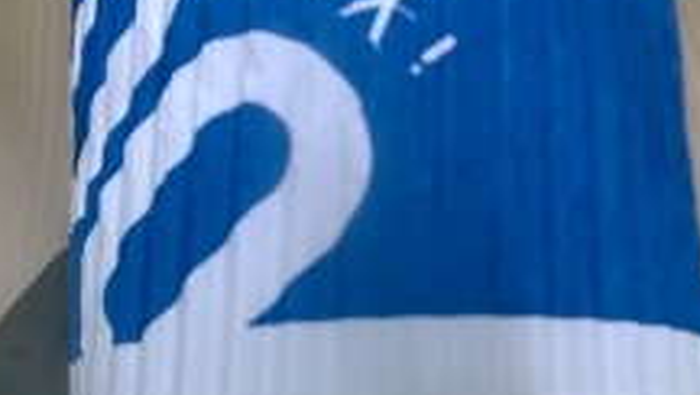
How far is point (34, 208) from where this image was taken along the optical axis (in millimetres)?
205

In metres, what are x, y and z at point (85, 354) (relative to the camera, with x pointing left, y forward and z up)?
(0.025, 0.065, -0.015)

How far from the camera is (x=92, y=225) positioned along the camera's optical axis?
0.217 feet

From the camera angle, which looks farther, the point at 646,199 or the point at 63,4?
the point at 63,4

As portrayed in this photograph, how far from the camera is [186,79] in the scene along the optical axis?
0.06 meters

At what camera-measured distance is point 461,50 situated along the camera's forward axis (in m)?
0.06

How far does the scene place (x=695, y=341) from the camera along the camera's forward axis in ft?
0.21

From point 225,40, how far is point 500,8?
2.3 centimetres

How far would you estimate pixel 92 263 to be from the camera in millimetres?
65

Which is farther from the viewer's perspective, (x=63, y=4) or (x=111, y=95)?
(x=63, y=4)

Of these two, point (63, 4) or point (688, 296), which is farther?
point (63, 4)

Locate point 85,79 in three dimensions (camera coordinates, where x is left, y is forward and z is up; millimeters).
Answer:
(27, 70, 12)

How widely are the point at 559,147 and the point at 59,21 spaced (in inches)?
8.89

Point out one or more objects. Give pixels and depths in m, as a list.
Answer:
- cup [393, 221]: 0.057 m

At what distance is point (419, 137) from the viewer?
0.189ft

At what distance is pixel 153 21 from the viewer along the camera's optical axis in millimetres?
64

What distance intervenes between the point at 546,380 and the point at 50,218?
0.593ft
